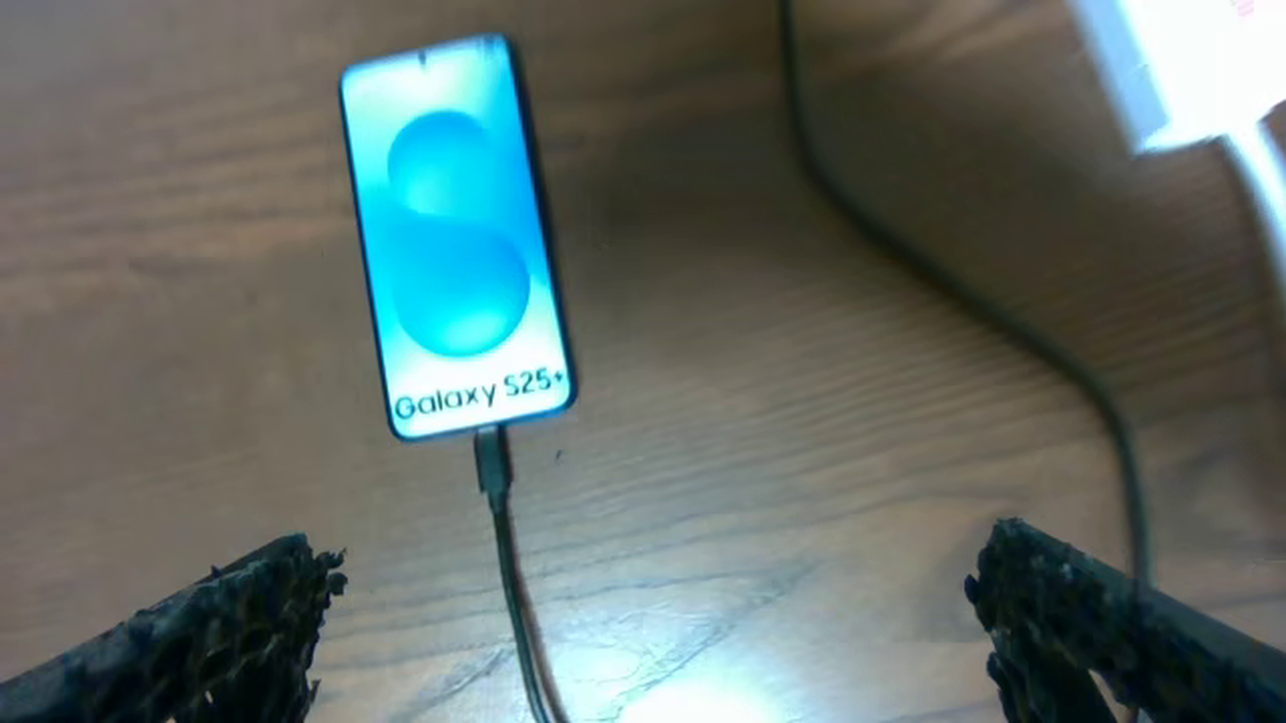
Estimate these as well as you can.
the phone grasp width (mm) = 72
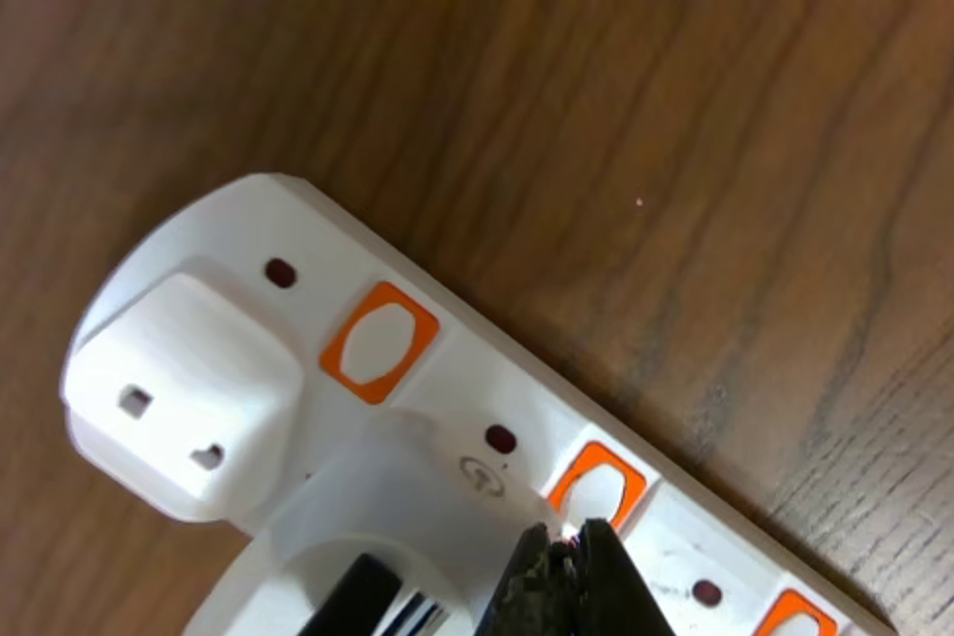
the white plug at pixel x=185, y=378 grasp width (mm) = 44
